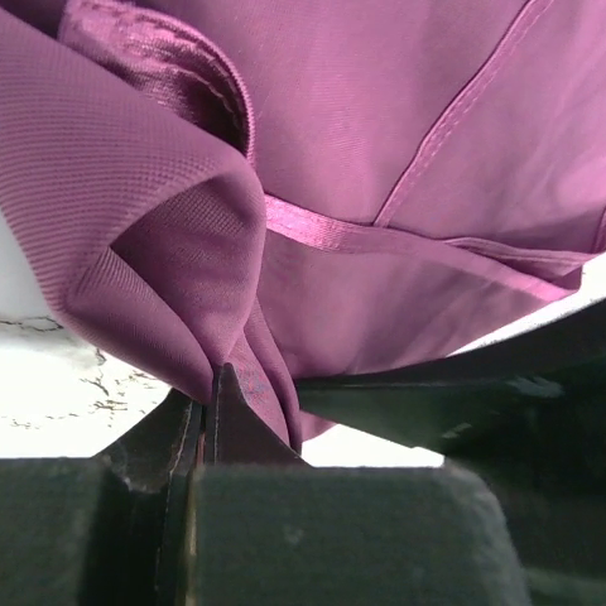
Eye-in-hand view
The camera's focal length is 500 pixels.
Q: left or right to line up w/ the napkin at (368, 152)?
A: Right
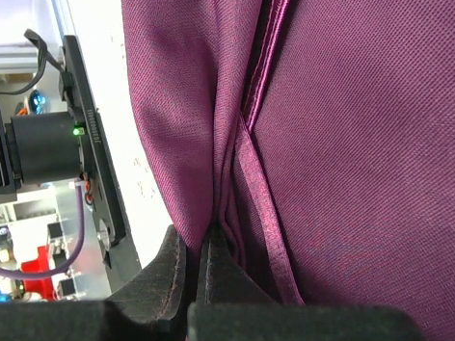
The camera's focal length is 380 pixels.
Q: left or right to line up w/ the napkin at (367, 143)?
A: Right
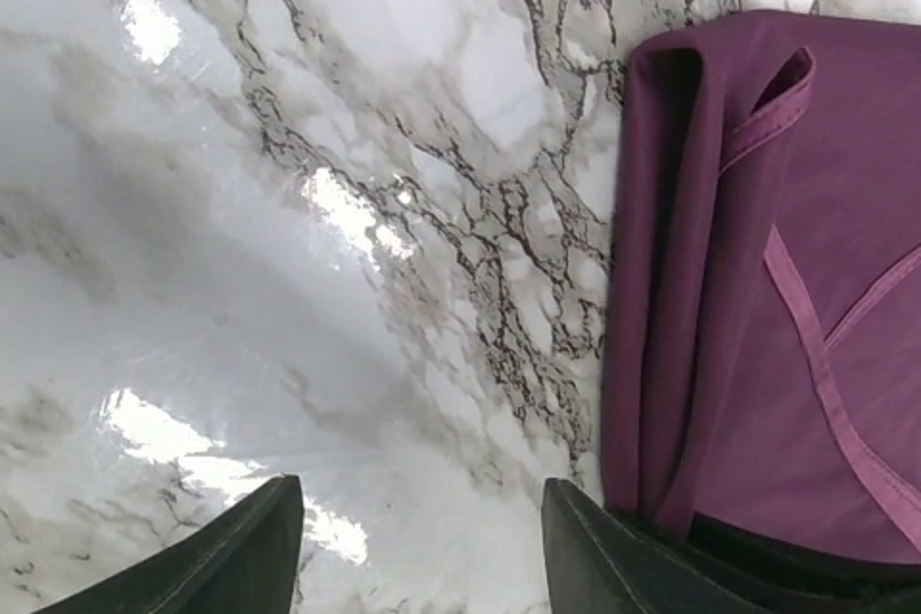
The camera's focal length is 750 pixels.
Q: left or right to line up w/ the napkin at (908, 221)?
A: Right
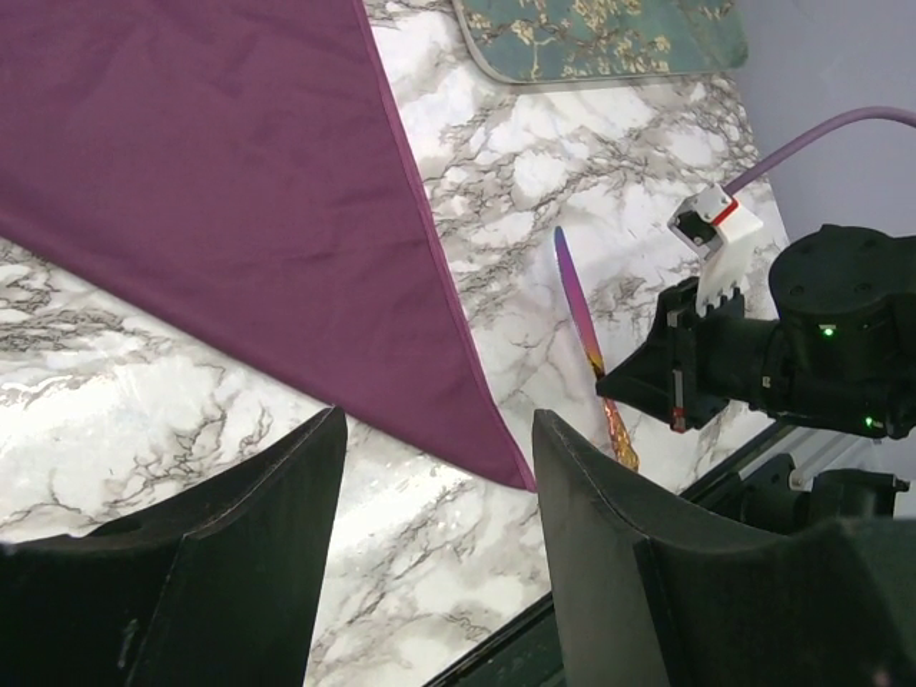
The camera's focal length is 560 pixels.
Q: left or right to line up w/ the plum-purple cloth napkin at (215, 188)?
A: Left
